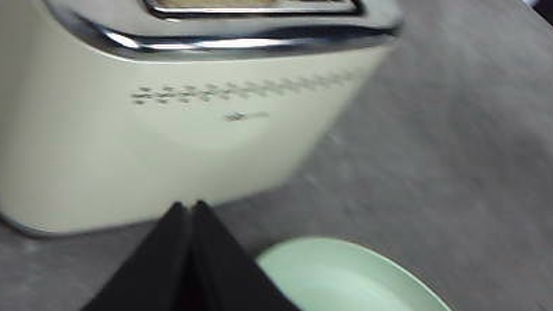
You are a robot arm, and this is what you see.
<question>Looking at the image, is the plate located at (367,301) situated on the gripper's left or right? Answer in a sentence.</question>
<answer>To bring the tool in line with the plate located at (367,301), nudge it right.</answer>
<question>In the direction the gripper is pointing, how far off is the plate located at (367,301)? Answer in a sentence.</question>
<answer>Depth-wise, along the approach, the plate located at (367,301) lies in front of the fingers by 10.6in.</answer>
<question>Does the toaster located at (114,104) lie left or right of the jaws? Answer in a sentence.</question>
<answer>From the hand's current position, the toaster located at (114,104) is to the left.</answer>
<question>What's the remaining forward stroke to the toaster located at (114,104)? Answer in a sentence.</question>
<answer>Moving straight along its axis, the tool tip reaches the level of the toaster located at (114,104) after 7.3in.</answer>
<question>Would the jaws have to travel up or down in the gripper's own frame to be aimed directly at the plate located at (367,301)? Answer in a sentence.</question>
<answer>In the gripper's frame, the vertical direction toward the plate located at (367,301) is down.</answer>
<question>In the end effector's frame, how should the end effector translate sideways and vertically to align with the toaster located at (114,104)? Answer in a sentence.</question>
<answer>In the gripper's own frame, pointing the fingers straight at the toaster located at (114,104) calls for a shift of 1.6in to the left and 2.3in down.</answer>
